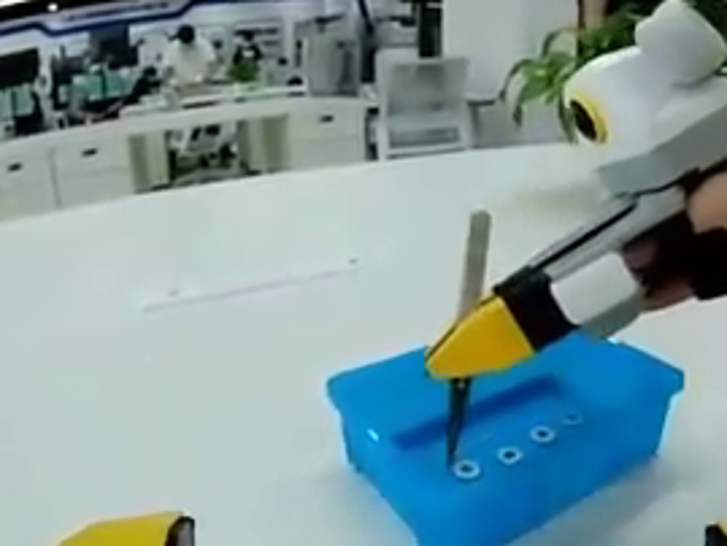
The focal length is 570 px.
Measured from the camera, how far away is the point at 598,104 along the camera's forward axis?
224mm

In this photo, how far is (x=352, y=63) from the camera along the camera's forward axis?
339.1cm

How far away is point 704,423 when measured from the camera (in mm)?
310

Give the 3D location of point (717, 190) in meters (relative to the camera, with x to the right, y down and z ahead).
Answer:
(0.145, -0.034, 0.201)

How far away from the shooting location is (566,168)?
1060mm

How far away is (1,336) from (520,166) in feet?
3.138

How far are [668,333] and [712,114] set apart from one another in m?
0.281

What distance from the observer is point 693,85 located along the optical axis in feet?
0.664

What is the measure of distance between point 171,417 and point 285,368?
0.098m

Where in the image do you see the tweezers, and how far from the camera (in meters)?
(471, 271), 0.252 meters

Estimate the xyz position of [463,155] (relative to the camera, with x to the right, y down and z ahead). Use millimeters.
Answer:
(218, -259, 1225)

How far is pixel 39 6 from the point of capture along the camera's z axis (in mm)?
4667

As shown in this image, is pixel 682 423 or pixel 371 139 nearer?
pixel 682 423

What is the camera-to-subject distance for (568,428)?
12.78 inches

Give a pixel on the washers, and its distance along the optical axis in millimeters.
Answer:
(506,455), 310 millimeters

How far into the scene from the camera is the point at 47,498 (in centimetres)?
29.1

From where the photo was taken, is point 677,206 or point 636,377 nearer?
point 677,206

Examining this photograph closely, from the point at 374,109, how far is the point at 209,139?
2.002 metres

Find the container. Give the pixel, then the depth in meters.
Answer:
(401, 479), 0.244 meters

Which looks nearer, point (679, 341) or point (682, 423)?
point (682, 423)
